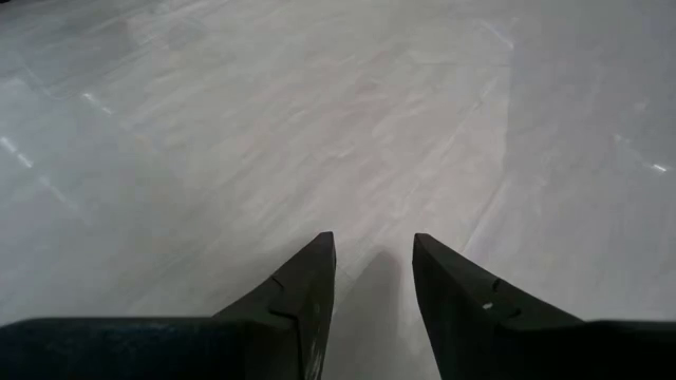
The surface at 369,29 has a depth from the camera of 18.4 centimetres.
The depth of the surface at 69,258 is 10.4 centimetres.
The range from the camera to the surface at 299,88 is 15.4 centimetres.
By my estimate, the surface at 501,103 is 18.4 centimetres from the camera.
Of the surface at 30,21 and the surface at 580,223, the shallower in depth is the surface at 30,21.
The depth of the surface at 408,210 is 14.4 centimetres.
